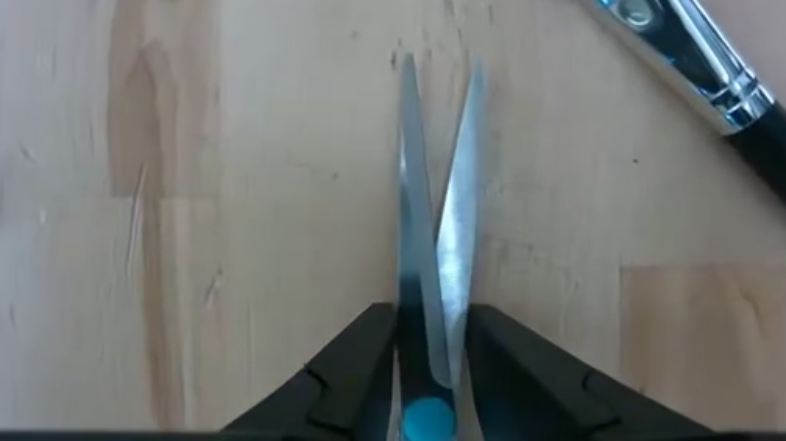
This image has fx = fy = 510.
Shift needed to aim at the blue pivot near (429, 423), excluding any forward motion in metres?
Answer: The offset is 0.002 metres to the left and 0.013 metres down.
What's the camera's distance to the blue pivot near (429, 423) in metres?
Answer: About 0.099 metres.
